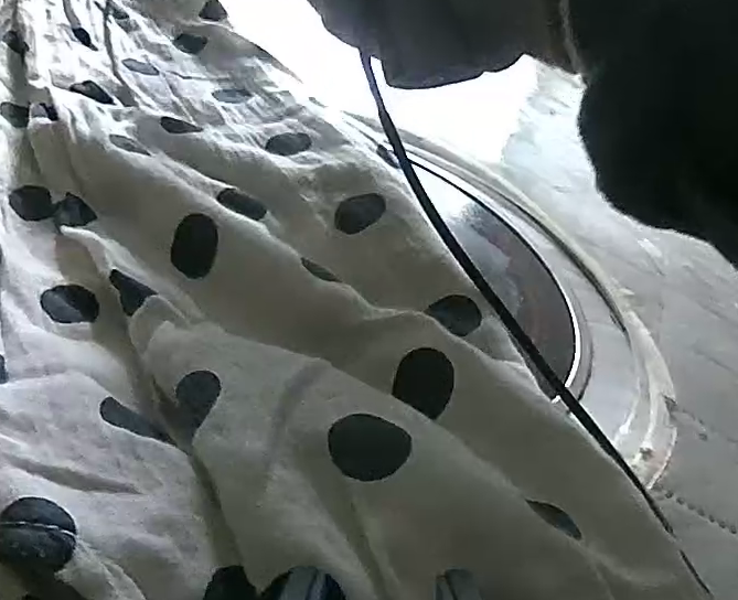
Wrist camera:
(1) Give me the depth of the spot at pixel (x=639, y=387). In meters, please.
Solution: 0.336 meters
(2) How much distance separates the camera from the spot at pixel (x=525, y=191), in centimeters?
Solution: 46.2 centimeters
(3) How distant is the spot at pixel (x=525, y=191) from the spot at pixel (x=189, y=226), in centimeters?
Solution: 23.4 centimeters
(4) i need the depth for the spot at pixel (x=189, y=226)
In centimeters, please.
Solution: 28.8 centimeters
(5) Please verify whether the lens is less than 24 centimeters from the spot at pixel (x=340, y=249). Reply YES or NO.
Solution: NO
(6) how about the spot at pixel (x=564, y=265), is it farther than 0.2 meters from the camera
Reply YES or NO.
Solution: YES
